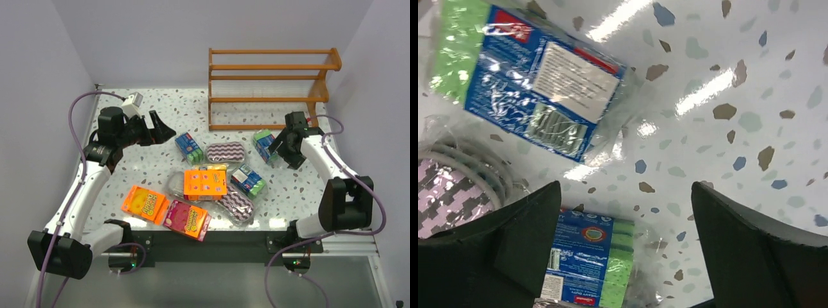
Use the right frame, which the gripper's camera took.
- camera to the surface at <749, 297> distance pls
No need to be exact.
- about 8 cm
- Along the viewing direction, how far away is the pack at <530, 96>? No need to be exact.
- about 17 cm
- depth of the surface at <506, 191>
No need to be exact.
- about 26 cm
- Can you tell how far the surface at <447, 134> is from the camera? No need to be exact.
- about 25 cm
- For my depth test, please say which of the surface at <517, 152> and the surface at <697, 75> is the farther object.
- the surface at <517, 152>
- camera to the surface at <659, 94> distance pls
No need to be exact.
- about 23 cm
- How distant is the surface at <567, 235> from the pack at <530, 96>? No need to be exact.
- about 14 cm
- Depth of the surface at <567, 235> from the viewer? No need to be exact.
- about 24 cm
